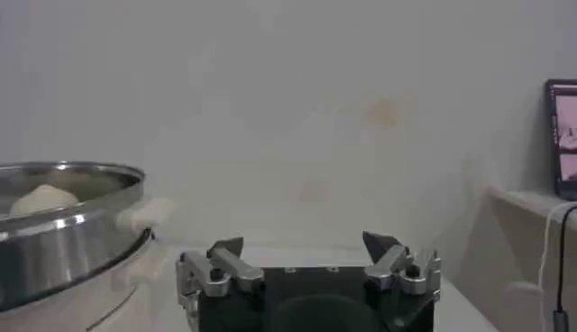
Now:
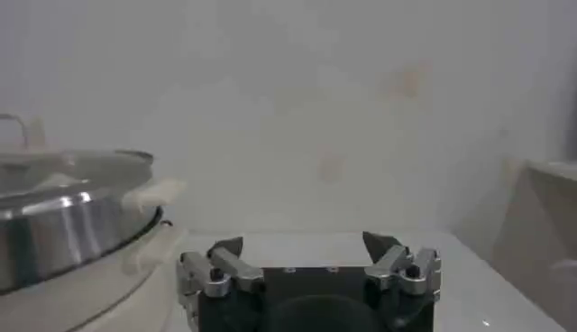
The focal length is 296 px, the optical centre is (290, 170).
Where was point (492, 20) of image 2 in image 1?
[465, 59]
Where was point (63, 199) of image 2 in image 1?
[58, 221]
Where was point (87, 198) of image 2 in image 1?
[81, 220]
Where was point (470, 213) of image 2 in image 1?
[438, 234]
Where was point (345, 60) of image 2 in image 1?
[331, 86]
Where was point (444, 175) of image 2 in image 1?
[416, 198]
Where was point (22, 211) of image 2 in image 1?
[17, 234]
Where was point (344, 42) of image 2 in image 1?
[331, 69]
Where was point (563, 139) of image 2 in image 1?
[521, 170]
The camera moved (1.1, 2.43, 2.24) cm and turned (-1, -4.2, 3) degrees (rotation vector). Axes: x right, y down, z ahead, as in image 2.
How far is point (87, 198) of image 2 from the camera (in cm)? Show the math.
Same point in image 1: (81, 220)
Lens distortion: small
Corrected for the turn = (81, 220) rotated by (1, 4.2, -3) degrees = (115, 222)
Parallax in x = 115 − 87 = 28 px
Pixels from centre = 115 − 290 = -175 px
Depth = (focal length × move right − pixels from centre × move ahead) / parallax = (296 × 1.1 − (-175) × 2.24) / 28 = (325.6 − (-392)) / 28 = 717.6 / 28 = 25.6 cm
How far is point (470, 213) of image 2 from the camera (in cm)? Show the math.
Same point in image 1: (438, 234)
Lens distortion: small
Corrected for the turn = (438, 234) rotated by (1, 4.2, -3) degrees = (469, 222)
Parallax in y = 222 − 213 = 9 px, too small to triangulate
Depth ≈ 63.3 cm
